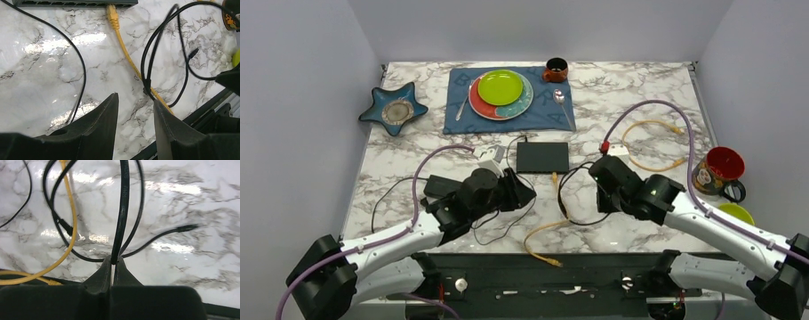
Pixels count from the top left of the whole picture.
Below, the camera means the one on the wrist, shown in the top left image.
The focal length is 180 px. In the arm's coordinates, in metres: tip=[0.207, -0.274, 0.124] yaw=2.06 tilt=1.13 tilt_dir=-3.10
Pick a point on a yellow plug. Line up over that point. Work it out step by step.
Yellow plug: pixel (111, 13)
Spot straight below the gripper: (82, 101)
Gap right in the picture ≈ 0.031 m
Gap up in the picture ≈ 0.123 m
Picture right, in the arm's axes = (cos(yaw), sin(yaw)) = (cos(2.06), sin(2.06)) = (-0.470, 0.883)
Picture up, in the arm's axes = (-sin(yaw), cos(yaw)) = (-0.883, -0.470)
Move = gap right × picture right + gap up × picture up = 0.031 × (-0.470, 0.883) + 0.123 × (-0.883, -0.470) = (-0.123, -0.030) m
Goal = tip + move = (0.207, -0.274) + (-0.123, -0.030) = (0.084, -0.304) m
Length of the move = √((-0.123)² + (-0.030)²) = 0.127 m
Already lined up (within 0.02 m)? 0.127 ≥ 0.02, so no
